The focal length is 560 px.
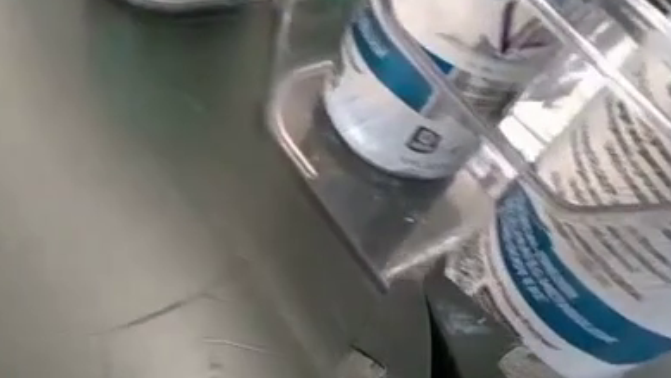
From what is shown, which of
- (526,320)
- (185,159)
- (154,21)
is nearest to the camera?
(526,320)

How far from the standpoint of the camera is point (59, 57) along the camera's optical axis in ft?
0.58

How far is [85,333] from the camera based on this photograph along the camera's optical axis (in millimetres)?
131

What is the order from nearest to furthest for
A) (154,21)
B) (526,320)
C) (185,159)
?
(526,320) → (185,159) → (154,21)

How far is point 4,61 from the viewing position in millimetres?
168

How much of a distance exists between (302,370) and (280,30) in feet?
0.43

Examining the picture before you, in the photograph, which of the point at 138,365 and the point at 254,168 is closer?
the point at 138,365

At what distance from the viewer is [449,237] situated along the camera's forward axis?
0.17 meters

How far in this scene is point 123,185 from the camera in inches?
6.16

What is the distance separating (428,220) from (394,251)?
0.02 m

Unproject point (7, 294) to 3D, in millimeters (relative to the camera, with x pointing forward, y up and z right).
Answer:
(130, -24, -76)

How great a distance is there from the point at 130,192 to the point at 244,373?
0.195 feet

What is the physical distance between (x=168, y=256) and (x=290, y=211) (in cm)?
3.9

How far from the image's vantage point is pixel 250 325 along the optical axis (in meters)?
0.14

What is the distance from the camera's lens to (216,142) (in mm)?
176

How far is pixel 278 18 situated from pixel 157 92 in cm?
6.4

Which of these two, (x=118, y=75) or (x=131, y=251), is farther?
(x=118, y=75)

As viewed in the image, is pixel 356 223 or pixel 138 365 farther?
pixel 356 223

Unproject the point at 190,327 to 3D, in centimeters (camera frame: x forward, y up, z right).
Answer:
(13.9, -3.4, -3.6)

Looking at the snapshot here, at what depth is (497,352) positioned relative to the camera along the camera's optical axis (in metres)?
0.07

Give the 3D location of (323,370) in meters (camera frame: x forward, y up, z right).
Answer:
(0.143, -0.047, -0.003)

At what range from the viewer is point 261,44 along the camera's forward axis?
0.684 feet
